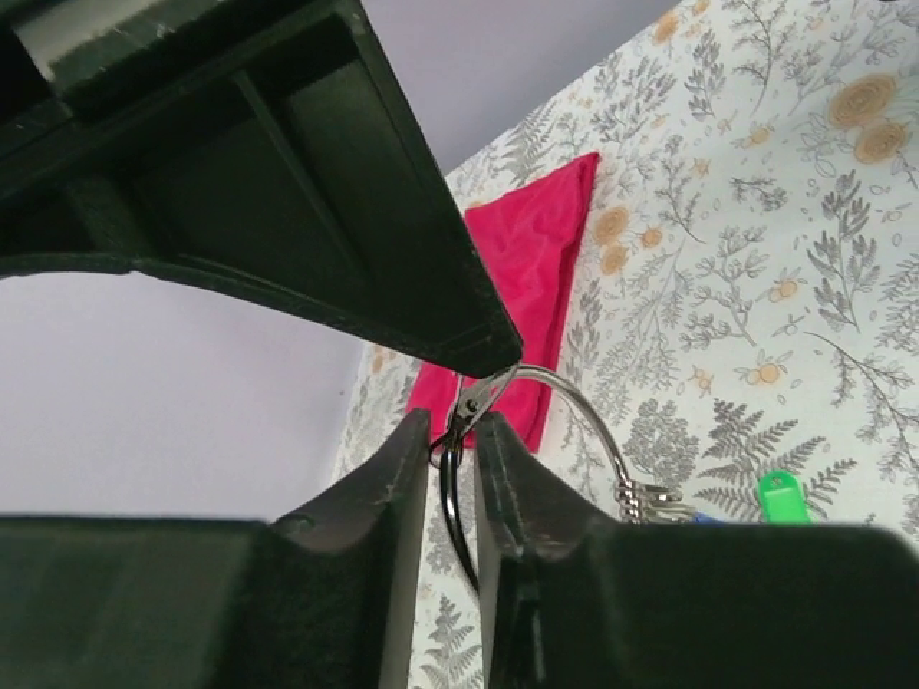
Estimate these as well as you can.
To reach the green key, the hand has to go right.
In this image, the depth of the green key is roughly 31 centimetres.
